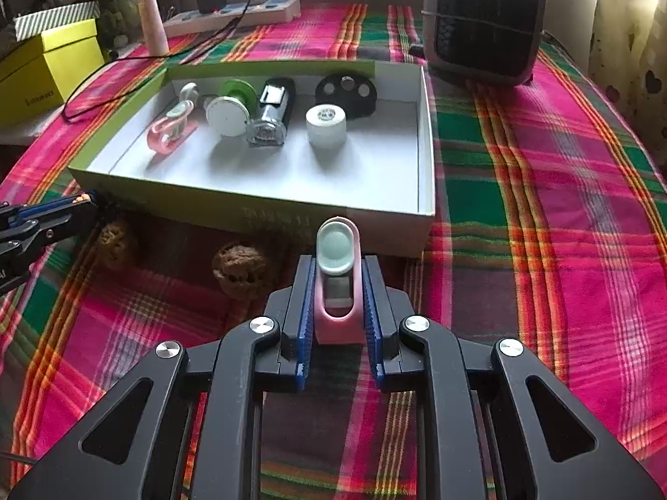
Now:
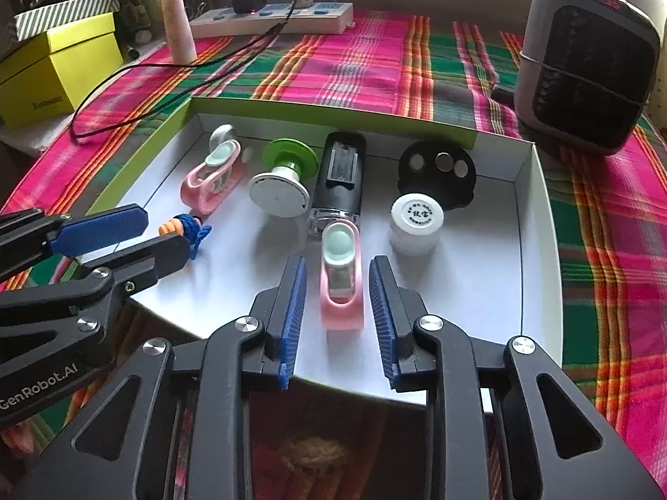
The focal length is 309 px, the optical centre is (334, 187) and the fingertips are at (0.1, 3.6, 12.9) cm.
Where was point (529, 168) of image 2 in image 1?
[420, 85]
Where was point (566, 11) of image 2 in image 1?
out of view
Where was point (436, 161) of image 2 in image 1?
[341, 83]
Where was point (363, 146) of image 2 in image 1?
[292, 86]
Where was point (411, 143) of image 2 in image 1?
[325, 76]
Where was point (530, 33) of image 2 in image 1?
out of view
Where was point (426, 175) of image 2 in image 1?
[336, 96]
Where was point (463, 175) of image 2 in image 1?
[366, 94]
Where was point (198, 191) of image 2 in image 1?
[160, 136]
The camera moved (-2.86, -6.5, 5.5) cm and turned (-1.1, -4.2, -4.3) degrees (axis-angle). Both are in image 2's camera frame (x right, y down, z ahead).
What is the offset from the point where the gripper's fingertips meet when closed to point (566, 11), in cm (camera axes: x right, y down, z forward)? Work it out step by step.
In image 1: out of view, so can't triangulate
Estimated depth ~ 13.9 cm
Right of the camera ~ 15.7 cm
Down from the camera ~ -11.9 cm
Offset = (right, down, depth) - fingertips = (15.7, -11.9, 13.9) - (0.1, 3.6, 12.9) = (15.6, -15.5, 1.0) cm
Between the fingers? no
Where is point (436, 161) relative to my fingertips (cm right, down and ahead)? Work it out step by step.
In image 1: (341, 83)
Lens distortion: small
With the camera's turn undone = (341, 83) rotated by (1.1, 4.2, 4.3) degrees = (372, 77)
Shift in y = 77 - 161 = -84 px
Pixels from centre = 77 - 187 = -110 px
Depth = (focal length * move down - pixels from centre * move ahead) / shift = (309 * (-6.5) - (-110) * 5.5) / (-84) = (-2008.5 - (-605)) / (-84) = -1403.5 / (-84) = 16.7 cm
Right of the camera ~ 5.7 cm
Down from the camera ~ -1.5 cm
Offset = (right, down, depth) - fingertips = (5.7, -1.5, 16.7) - (0.1, 3.6, 12.9) = (5.6, -5.1, 3.8) cm
Between the fingers? no
